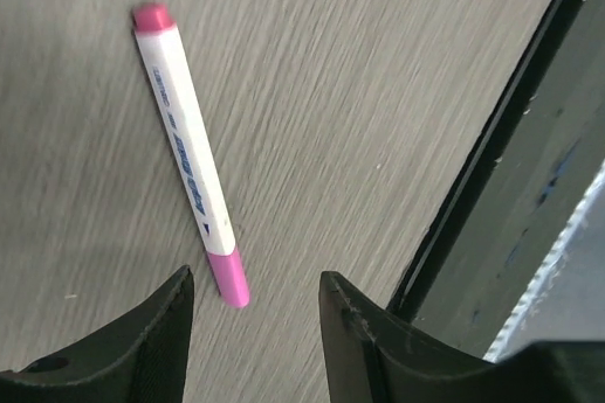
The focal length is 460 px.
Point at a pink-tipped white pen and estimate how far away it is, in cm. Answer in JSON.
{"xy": [190, 152], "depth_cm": 16.2}
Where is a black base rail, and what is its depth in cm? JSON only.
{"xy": [504, 195], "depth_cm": 27.8}
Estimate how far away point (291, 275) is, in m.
0.222
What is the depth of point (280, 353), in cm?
24.3
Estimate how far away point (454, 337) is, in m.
0.322
